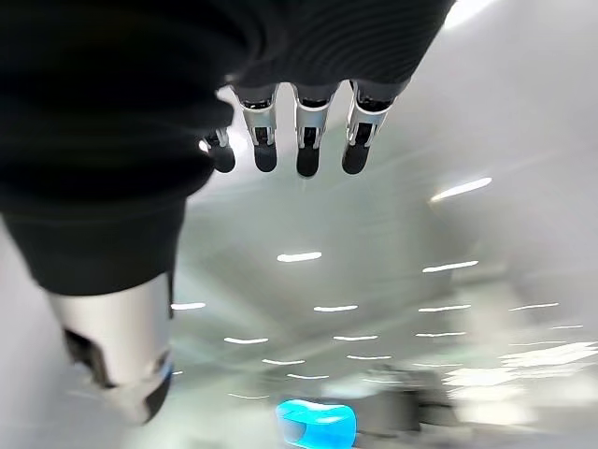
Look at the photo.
Point (113, 366) appears at a camera distance of 10.0 centimeters.
Out of point (551, 150) and point (228, 118), closest to the camera is point (228, 118).
Looking through the camera, point (525, 419) is about 32.8 centimeters away.
Point (113, 366) and point (228, 118) sit about 8.9 centimeters from each other.
In this image, the depth of point (434, 29) is roughly 7.6 centimeters.
A string stretched from point (412, 55) to point (551, 150) would measure 29.6 centimeters.
The camera is separated from point (78, 238) by 6.7 centimeters.
